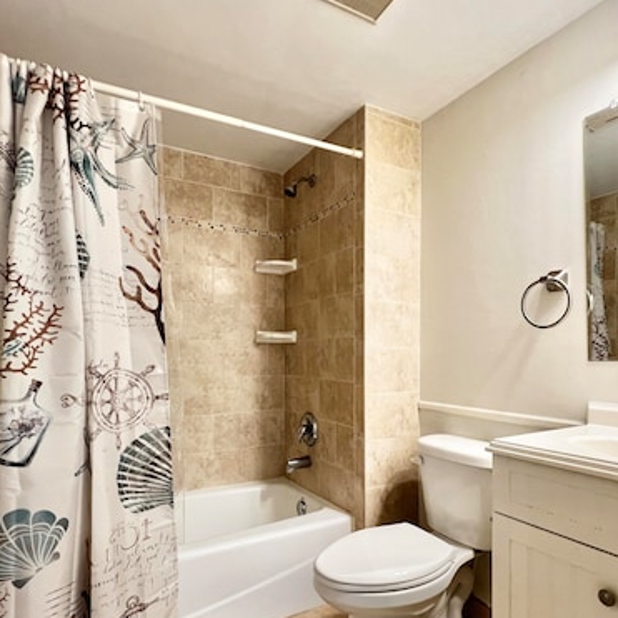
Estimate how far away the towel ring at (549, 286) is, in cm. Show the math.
Edge pixels: (549, 271), (549, 329)
Real size ≈ 19.5 cm
Size in pixels = 329 − 271 = 58 px
Focal length ≈ 410 px
Distance from the camera = focal length × real size ÷ size in pixels = 410 × 19.5 ÷ 58 = 137.8 cm
